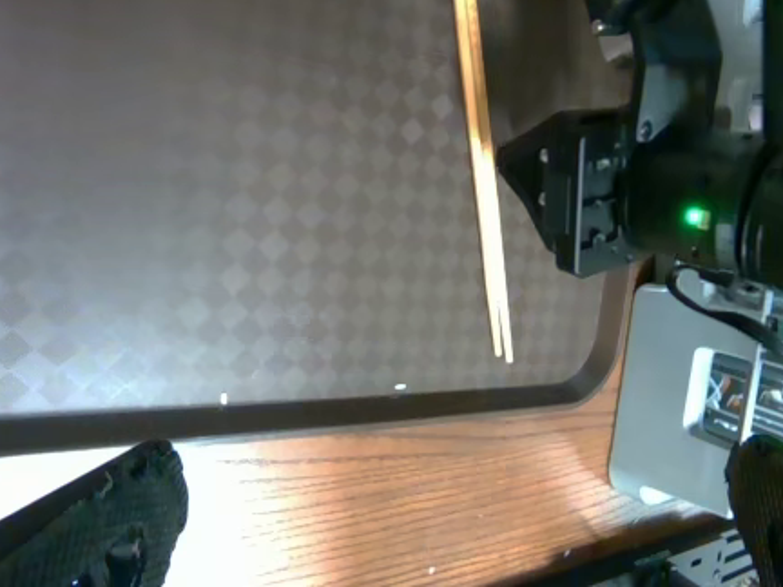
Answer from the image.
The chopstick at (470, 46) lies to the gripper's right.
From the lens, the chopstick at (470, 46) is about 345 mm away.
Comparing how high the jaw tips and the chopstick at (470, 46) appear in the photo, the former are lower.
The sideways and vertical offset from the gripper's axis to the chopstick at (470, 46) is 11 mm right and 34 mm up.
